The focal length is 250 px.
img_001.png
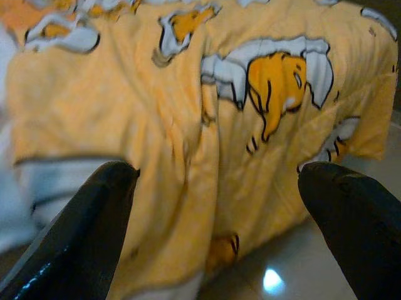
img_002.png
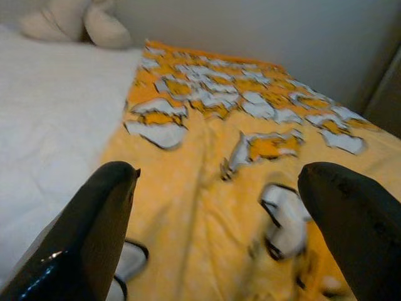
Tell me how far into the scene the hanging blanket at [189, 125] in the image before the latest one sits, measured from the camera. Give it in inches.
13.2 inches or so.
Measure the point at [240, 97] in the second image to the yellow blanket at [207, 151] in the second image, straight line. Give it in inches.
That's roughly 17.0 inches.
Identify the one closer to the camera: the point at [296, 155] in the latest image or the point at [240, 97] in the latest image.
Closer: the point at [296, 155] in the latest image
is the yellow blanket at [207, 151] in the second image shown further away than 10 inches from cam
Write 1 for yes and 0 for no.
1
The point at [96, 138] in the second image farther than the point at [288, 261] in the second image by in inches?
Depth difference is 5.1 inches.
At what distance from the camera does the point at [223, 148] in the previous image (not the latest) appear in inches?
Around 14.7 inches.
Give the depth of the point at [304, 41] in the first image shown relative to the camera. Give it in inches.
20.0 inches from the camera.
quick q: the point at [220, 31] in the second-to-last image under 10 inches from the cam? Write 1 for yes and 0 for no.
0
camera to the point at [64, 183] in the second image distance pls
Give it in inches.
Maybe 14.8 inches.
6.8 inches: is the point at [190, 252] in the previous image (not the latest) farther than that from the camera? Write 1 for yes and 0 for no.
1
